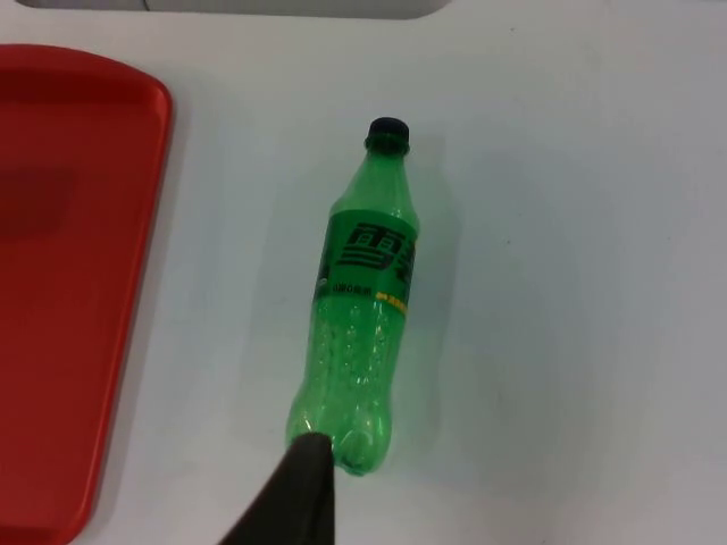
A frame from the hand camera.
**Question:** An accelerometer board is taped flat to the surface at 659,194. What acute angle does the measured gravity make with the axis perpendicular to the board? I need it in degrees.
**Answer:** Approx. 0°

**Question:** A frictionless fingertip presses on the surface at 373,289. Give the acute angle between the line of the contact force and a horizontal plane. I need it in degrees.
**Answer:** Approx. 70°

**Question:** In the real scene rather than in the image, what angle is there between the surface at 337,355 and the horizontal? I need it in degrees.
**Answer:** Approx. 12°

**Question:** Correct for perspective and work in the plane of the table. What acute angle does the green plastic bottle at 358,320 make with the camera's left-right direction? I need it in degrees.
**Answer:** Approx. 80°

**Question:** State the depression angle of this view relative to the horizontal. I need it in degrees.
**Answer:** Approx. 65°

